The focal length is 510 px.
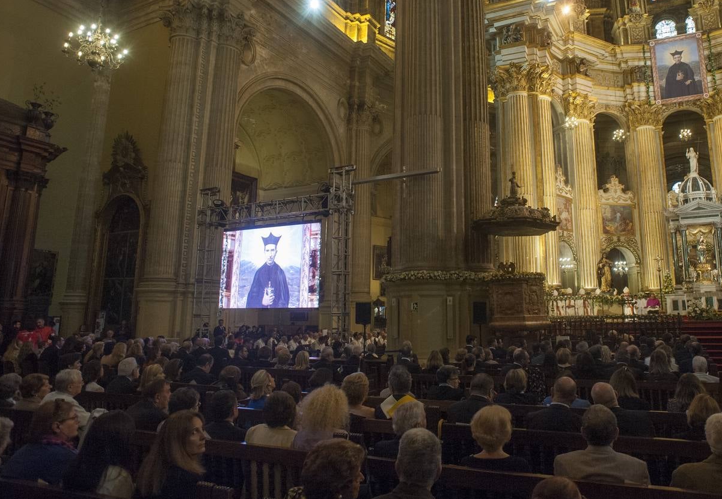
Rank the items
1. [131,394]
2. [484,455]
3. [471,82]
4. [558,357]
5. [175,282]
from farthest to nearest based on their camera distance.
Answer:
[175,282] > [471,82] > [558,357] > [131,394] > [484,455]

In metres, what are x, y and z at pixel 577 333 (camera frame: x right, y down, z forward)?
(6.41, 2.50, 15.28)

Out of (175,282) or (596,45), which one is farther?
(596,45)

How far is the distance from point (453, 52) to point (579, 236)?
15924 mm

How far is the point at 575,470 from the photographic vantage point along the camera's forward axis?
2655 millimetres

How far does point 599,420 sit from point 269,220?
36.7ft

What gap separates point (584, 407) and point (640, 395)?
1.59 meters

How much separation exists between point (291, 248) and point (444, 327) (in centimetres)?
459

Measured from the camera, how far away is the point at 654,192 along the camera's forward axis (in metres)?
25.2

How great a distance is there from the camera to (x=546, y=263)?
71.3ft

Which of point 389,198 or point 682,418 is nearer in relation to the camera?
point 682,418

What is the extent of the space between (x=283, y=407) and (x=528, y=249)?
1736 centimetres

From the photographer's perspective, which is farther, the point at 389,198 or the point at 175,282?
the point at 389,198

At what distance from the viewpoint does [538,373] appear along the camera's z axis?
5.98m

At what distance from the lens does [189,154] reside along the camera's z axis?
15242 millimetres

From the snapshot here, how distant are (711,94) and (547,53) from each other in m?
8.58

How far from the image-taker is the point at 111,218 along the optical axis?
56.1 ft

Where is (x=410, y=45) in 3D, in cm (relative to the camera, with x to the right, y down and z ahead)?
(117, -479, 1207)

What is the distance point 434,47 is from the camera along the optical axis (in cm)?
1181

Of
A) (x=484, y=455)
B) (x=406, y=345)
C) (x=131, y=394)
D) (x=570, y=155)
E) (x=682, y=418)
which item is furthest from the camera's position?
(x=570, y=155)

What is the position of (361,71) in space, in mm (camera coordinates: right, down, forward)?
(23, -8019, 23204)

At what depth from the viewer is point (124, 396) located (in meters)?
4.52

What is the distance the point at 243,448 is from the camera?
2.74 m
